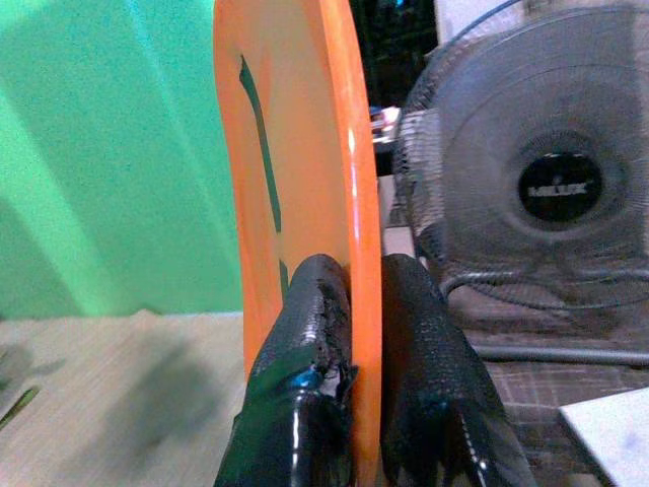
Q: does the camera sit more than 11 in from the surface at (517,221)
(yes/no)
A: Yes.
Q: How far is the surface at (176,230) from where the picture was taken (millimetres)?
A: 429 mm.
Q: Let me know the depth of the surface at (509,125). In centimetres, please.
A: 52.2 cm.
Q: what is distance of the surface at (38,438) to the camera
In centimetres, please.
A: 36.9 cm.
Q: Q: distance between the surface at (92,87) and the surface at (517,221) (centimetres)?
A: 52.6 cm.
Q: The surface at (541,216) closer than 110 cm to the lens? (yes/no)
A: Yes.
